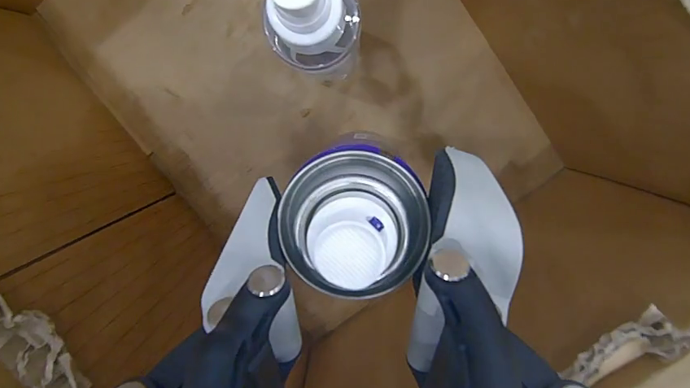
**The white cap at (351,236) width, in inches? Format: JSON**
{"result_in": 0.9}

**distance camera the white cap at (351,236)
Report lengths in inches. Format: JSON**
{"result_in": 3.8}

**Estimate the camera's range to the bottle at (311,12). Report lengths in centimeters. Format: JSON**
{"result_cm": 11.5}

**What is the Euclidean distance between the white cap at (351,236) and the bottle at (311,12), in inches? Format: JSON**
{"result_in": 2.6}

